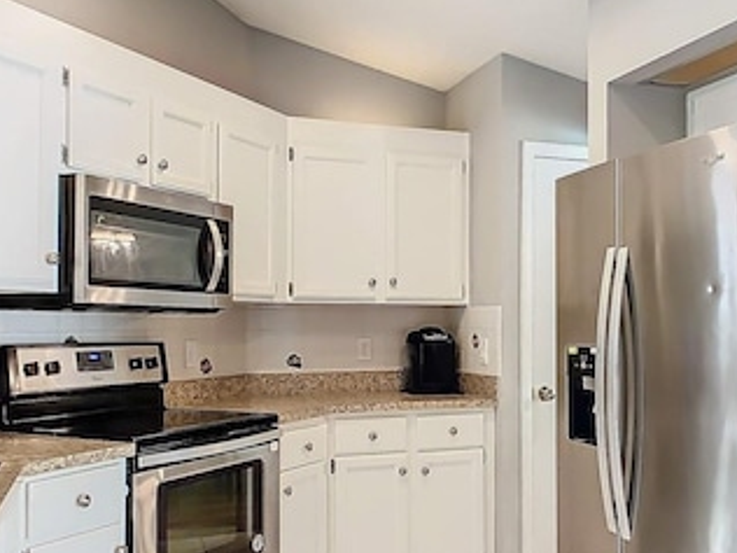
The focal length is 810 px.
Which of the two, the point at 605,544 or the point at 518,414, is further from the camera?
the point at 518,414

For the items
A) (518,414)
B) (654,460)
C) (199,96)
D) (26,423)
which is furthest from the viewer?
(518,414)

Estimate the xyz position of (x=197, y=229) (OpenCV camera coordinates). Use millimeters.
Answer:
(-628, -164, 3059)

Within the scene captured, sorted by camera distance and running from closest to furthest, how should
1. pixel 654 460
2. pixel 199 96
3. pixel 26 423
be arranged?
pixel 654 460 → pixel 26 423 → pixel 199 96

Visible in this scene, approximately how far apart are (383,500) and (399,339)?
0.95 metres

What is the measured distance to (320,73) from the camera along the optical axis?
4.27 m

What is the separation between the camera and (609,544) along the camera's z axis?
2452 mm

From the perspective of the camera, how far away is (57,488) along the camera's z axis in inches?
85.3

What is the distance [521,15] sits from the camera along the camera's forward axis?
11.2 feet

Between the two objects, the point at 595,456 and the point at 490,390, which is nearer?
the point at 595,456

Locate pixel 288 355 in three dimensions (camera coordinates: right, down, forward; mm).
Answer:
(-392, 400, 4017)

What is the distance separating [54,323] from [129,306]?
386 millimetres

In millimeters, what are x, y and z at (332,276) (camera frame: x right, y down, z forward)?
(-163, 9, 3800)

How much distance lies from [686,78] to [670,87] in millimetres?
66

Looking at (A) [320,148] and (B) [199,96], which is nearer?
(B) [199,96]

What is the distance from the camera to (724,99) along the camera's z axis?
2841 mm

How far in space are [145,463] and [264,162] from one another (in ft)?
5.19

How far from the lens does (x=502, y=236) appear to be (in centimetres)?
385

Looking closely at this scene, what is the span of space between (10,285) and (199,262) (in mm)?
764

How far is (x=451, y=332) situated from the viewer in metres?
4.23

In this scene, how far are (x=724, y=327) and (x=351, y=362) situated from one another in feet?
7.65

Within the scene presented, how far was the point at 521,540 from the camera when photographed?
3.76m

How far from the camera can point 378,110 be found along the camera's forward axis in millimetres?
4355
